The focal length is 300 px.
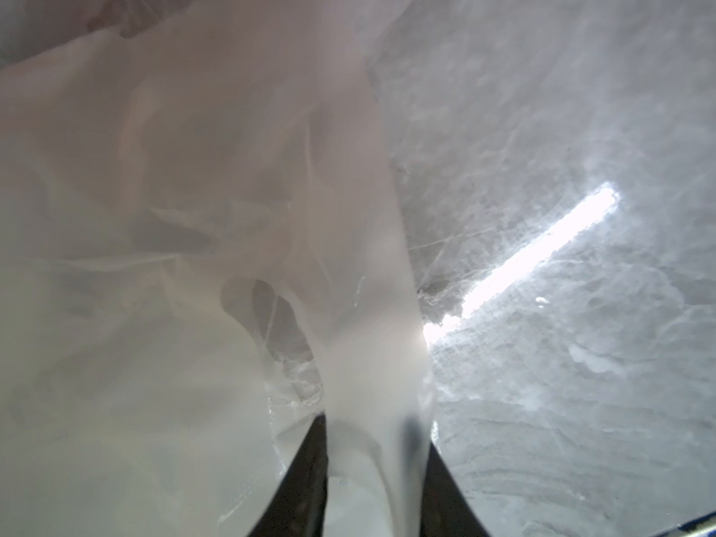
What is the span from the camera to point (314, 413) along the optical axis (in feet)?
0.52

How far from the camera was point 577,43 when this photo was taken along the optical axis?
0.314 feet

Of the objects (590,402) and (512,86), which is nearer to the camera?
(512,86)

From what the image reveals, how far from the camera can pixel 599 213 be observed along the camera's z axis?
0.358ft

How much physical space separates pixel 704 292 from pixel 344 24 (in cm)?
16.3

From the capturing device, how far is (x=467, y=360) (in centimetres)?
13.5

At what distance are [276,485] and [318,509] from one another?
12.7cm

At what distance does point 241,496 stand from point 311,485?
0.15 meters

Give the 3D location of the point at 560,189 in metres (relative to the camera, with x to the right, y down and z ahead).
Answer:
(0.075, -0.027, 0.109)

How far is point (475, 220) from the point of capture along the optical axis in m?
0.12

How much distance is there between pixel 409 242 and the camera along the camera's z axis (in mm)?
124

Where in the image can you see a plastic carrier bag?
(369, 381)

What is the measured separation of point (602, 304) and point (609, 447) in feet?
0.23

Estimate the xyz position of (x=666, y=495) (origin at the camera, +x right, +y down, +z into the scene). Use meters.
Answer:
(0.146, 0.100, 0.139)

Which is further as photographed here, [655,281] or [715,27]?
[655,281]

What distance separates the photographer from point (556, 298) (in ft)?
0.40

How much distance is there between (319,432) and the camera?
0.09 meters
